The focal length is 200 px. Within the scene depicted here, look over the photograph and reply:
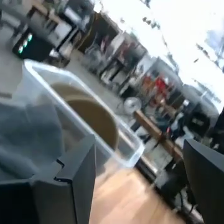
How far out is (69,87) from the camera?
48.5 centimetres

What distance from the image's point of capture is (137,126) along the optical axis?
2014mm

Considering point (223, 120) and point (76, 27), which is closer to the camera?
point (223, 120)

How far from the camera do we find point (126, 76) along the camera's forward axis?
16.872 ft

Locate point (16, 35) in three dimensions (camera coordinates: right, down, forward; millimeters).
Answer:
(-1672, -1356, 3735)

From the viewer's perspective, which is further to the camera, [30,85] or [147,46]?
[147,46]

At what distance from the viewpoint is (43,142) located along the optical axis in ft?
0.999

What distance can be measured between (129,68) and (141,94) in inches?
29.29

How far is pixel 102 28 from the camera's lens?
4.900 m

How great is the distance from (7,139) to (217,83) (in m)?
5.204

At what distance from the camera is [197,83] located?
4.782 m

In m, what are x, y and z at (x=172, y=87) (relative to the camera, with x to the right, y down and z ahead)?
(1.517, -0.613, 4.906)

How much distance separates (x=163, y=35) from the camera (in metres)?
4.763

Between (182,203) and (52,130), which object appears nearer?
(52,130)

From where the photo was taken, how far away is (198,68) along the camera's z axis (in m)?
4.745

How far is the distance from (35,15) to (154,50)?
2687mm

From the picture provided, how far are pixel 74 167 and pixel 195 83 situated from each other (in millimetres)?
5209
